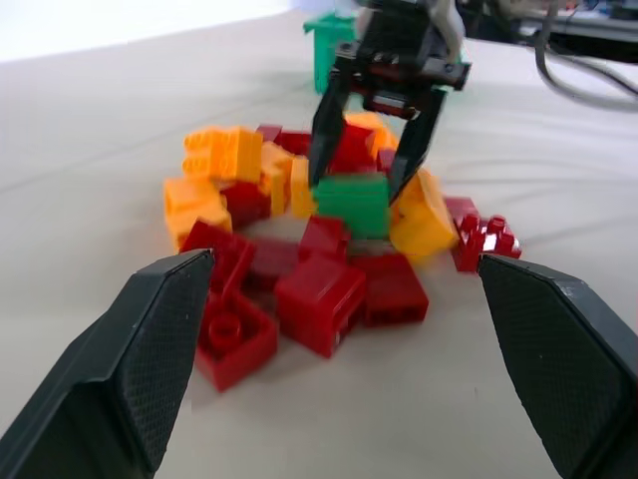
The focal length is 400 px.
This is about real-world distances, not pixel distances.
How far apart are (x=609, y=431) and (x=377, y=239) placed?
0.557ft

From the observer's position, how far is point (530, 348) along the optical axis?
0.078 metres

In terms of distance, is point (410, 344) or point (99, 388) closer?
point (99, 388)

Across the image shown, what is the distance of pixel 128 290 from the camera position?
0.233ft

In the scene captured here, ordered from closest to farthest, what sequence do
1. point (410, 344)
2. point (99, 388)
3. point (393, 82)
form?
point (99, 388) < point (410, 344) < point (393, 82)

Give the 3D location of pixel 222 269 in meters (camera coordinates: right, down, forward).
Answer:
(-0.042, 0.013, 0.172)

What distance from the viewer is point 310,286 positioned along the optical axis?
0.163 metres

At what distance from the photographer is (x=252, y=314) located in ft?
0.518

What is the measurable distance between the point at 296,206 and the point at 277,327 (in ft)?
0.309

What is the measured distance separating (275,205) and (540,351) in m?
0.191

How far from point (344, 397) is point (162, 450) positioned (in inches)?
3.68

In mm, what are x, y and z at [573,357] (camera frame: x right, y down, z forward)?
(44, 20, 66)

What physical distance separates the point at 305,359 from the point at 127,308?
0.110m

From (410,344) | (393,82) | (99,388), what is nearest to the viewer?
(99,388)

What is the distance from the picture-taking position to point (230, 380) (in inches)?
5.98

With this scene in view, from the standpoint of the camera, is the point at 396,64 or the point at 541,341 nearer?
the point at 541,341

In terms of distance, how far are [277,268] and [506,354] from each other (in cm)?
11.9

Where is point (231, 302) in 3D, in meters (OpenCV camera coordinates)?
(-0.036, 0.025, 0.161)

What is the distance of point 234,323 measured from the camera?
15.3cm

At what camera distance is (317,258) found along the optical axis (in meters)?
0.178

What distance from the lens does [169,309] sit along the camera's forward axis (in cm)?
7.3

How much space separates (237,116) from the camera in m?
0.399
